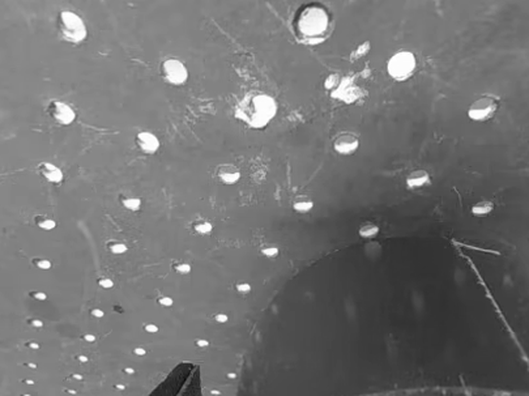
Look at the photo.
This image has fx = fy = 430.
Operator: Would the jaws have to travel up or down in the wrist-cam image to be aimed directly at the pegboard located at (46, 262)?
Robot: up
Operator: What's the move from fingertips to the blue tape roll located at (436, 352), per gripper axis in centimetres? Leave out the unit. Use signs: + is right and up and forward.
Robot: 2.7, 2.6, -2.2
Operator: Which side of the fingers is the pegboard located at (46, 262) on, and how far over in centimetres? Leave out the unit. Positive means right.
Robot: -6.3
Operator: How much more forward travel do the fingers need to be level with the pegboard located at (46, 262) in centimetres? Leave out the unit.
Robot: 2.9
